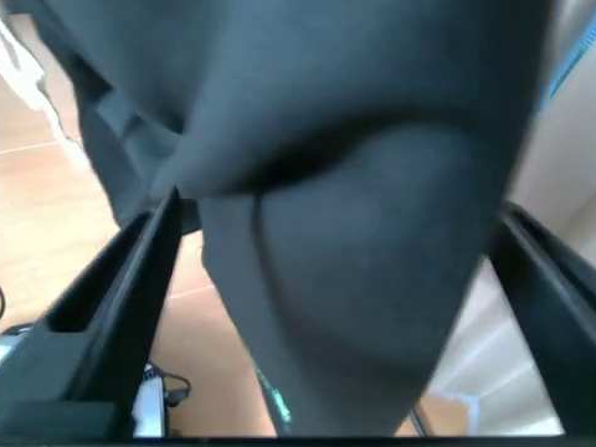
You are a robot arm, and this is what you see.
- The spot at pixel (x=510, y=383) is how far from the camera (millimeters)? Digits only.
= 956
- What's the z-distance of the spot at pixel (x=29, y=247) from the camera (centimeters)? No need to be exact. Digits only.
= 127
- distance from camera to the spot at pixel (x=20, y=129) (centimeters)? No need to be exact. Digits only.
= 157
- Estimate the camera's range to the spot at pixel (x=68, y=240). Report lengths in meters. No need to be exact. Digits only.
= 1.30
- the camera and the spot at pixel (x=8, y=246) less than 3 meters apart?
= yes
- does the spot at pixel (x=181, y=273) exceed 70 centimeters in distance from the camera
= yes
